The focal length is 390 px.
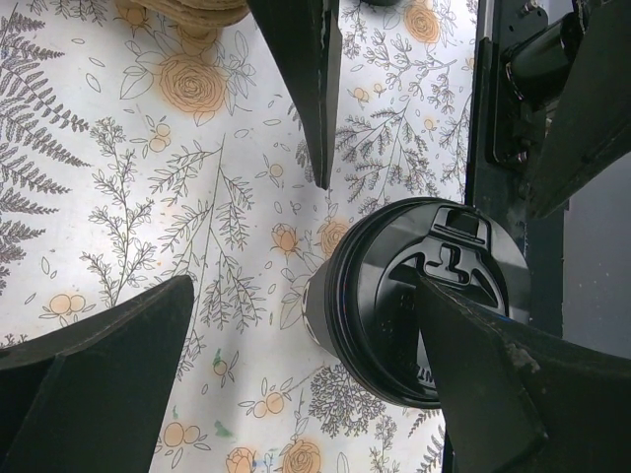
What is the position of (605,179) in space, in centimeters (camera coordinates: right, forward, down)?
(33.5, 42.9, -6.8)

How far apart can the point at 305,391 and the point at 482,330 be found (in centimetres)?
17.9

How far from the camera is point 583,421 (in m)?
0.061

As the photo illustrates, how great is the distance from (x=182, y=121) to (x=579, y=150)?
21.0 cm

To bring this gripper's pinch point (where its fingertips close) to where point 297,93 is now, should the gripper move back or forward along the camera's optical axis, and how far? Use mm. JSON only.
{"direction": "back", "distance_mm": 28}

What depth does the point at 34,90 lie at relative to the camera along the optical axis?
212 mm

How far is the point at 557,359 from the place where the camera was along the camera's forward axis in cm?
7.1

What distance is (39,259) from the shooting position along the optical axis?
20.2 centimetres

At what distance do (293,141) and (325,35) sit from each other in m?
0.165

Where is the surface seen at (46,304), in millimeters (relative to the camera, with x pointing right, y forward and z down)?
(-137, 201, 34)

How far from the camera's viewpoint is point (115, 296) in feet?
0.703

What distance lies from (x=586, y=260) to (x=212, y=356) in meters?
0.382

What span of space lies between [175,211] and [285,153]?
0.085 metres

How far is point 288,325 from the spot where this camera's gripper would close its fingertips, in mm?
110

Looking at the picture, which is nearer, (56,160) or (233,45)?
(56,160)

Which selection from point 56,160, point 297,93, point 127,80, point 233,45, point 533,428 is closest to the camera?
point 533,428

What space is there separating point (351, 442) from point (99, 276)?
19.1 cm

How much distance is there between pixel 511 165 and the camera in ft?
1.174

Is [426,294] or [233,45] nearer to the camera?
[426,294]

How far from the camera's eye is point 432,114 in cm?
33.2

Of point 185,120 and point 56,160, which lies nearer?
point 56,160

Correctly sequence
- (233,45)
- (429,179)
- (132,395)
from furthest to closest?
(429,179), (233,45), (132,395)

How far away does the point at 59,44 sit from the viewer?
221mm

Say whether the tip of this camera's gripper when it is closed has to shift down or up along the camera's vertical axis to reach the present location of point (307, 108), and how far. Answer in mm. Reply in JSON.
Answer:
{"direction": "up", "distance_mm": 61}

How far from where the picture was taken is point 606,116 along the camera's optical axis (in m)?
0.118

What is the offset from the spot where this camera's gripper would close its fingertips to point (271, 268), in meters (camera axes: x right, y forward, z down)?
(-0.022, 0.104, 0.001)

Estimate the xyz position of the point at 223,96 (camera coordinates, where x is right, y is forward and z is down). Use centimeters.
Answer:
(-5.6, 25.7, -9.6)
